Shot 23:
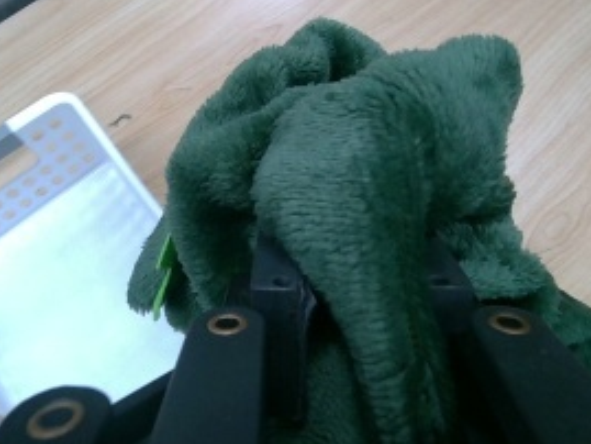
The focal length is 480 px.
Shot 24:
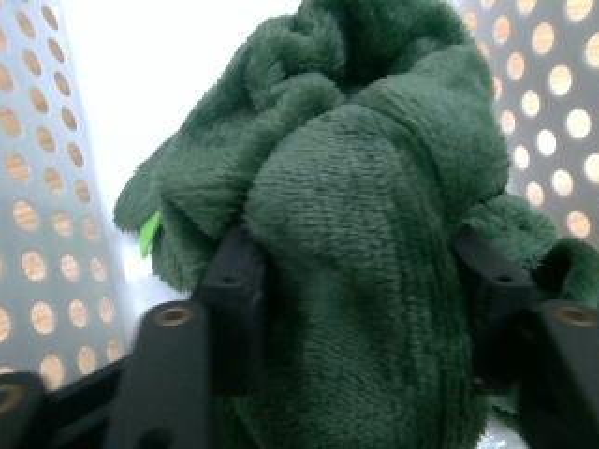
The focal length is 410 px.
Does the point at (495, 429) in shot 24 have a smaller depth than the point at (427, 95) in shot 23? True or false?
false
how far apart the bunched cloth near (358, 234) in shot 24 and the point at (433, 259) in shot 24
~1.5 cm
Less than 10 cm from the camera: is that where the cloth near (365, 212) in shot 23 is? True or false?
true
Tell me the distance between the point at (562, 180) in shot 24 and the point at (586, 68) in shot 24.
~3.5 cm
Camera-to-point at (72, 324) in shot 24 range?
~11.9 cm
